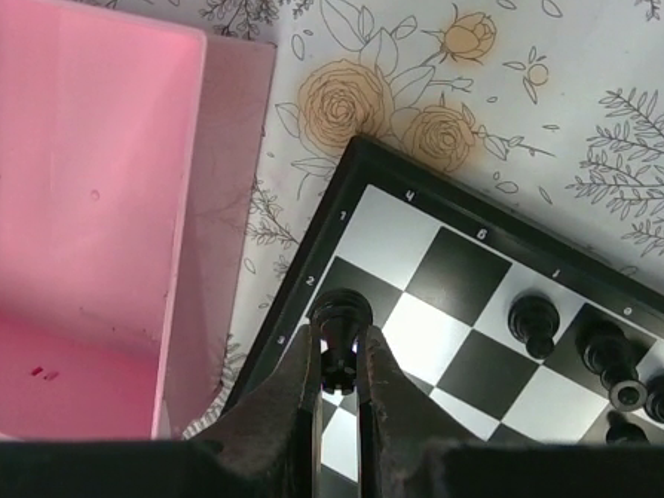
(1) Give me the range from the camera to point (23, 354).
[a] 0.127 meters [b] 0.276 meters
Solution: [b] 0.276 meters
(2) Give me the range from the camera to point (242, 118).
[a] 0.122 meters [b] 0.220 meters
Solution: [b] 0.220 meters
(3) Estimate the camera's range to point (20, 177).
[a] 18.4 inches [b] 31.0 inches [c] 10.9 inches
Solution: [c] 10.9 inches
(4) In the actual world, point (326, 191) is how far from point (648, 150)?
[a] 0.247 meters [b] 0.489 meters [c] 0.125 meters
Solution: [c] 0.125 meters
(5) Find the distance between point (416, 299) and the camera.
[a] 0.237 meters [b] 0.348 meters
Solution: [a] 0.237 meters
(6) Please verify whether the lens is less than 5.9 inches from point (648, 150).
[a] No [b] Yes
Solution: [a] No
